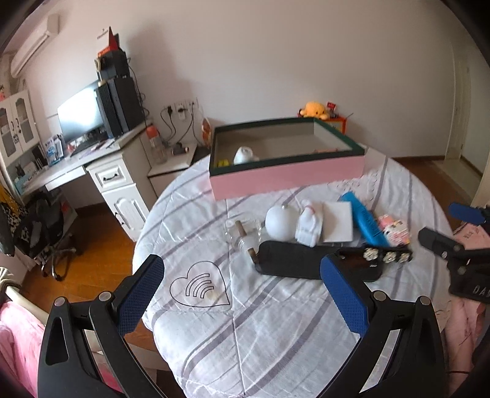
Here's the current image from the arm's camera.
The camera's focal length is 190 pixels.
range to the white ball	0.202 metres
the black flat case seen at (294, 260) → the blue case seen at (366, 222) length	0.106 metres
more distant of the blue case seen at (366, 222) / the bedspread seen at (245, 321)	the blue case
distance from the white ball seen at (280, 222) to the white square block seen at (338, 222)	0.072 metres
